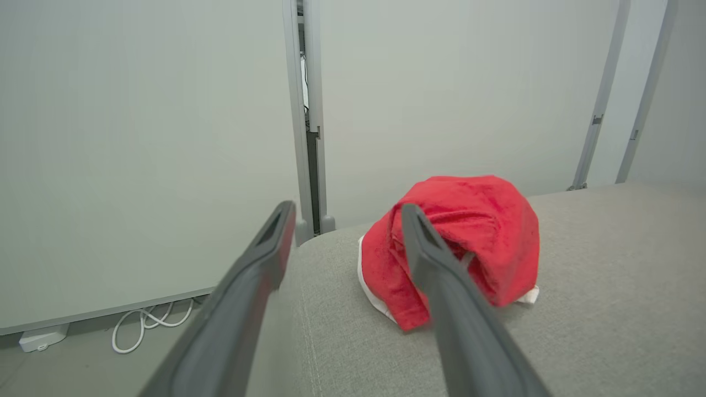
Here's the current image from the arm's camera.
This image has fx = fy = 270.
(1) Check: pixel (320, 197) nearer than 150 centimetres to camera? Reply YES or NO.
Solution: YES
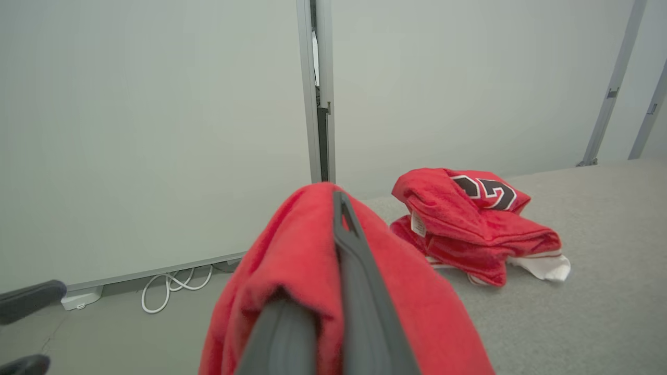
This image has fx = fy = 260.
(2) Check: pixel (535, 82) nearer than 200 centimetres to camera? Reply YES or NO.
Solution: YES
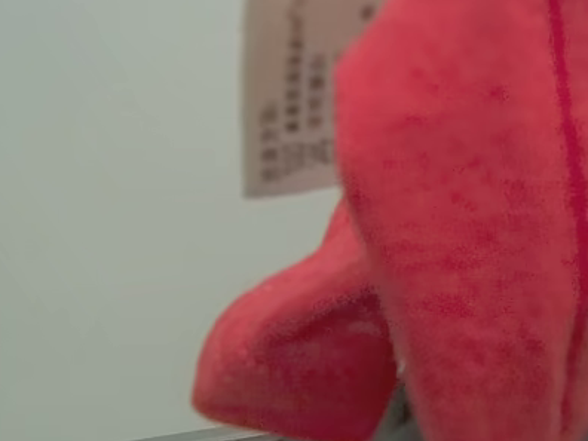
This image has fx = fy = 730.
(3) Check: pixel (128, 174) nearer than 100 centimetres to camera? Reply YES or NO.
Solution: YES
